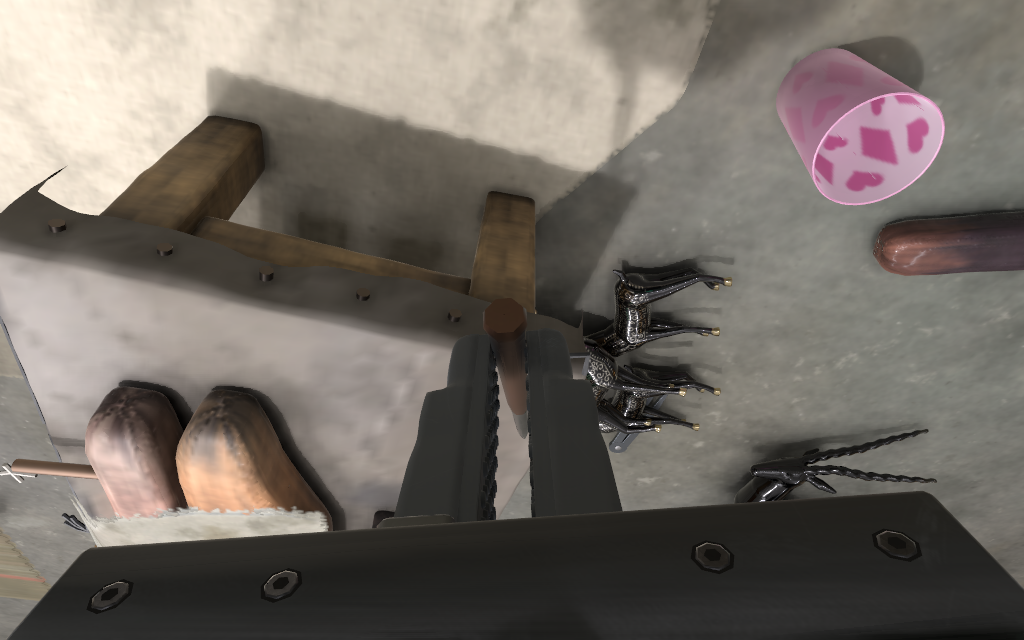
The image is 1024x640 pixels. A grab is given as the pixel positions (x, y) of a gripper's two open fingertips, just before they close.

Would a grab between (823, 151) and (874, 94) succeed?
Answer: No

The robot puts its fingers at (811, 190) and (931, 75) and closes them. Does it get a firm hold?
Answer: Yes

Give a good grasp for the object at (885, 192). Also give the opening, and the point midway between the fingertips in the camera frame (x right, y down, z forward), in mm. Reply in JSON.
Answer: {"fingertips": [[786, 180], [929, 65]], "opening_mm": 84, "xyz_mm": [188, -106, 321]}

